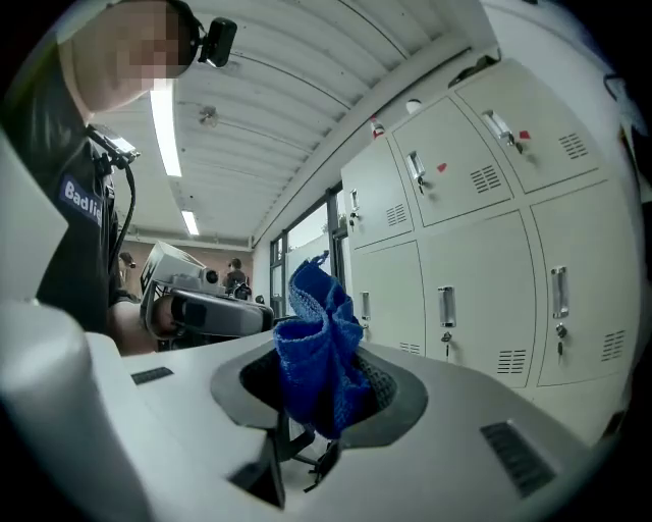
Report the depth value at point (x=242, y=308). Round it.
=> About 4 inches from the camera.
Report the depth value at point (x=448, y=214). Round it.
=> About 14 inches from the camera.
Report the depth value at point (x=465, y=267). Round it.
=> About 12 inches from the camera.
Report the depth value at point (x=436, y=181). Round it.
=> About 15 inches from the camera.
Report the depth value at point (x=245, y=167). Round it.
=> About 71 inches from the camera.
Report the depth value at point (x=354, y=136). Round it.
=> About 52 inches from the camera.
